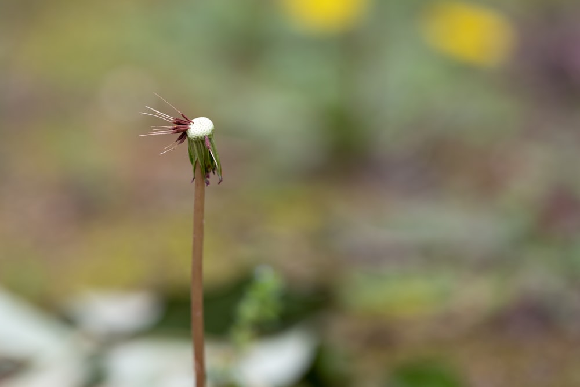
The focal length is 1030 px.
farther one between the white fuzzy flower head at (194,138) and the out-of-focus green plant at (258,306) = The out-of-focus green plant
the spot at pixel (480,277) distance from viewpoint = 59.7cm
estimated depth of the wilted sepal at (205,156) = 33.6cm
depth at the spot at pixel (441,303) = 57.0cm
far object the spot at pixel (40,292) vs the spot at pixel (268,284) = The spot at pixel (40,292)
